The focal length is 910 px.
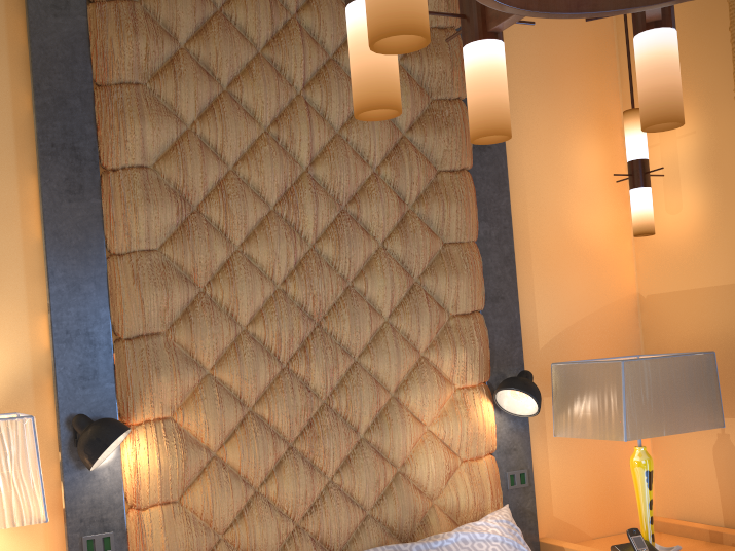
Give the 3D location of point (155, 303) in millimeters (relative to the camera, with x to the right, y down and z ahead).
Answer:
(-730, 97, 3119)

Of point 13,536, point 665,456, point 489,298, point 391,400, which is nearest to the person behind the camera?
point 13,536

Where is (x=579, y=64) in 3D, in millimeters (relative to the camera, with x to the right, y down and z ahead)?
(950, -945, 4214)

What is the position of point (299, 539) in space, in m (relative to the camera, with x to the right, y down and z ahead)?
(-0.25, 0.96, 3.27)

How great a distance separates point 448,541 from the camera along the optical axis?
3375 mm

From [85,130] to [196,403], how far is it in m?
1.01

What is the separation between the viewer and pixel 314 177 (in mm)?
3490

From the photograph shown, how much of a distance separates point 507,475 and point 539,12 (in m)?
2.36

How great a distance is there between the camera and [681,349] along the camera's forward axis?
400cm

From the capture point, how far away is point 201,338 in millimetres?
3183

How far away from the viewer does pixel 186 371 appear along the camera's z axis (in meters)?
3.15

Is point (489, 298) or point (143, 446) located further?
point (489, 298)

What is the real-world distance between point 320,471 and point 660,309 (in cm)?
175

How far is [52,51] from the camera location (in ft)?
10.2

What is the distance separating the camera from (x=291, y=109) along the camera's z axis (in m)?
3.46

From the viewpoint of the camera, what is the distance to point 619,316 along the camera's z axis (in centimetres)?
416

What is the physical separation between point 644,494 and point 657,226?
123 centimetres

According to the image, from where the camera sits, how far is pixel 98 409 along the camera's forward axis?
3038mm

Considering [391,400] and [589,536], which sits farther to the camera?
[589,536]

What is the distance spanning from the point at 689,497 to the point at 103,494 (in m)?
2.50

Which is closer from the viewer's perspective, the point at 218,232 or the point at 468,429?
the point at 218,232

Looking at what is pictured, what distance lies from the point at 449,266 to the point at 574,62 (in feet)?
3.99

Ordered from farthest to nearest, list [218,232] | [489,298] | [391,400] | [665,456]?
[665,456], [489,298], [391,400], [218,232]
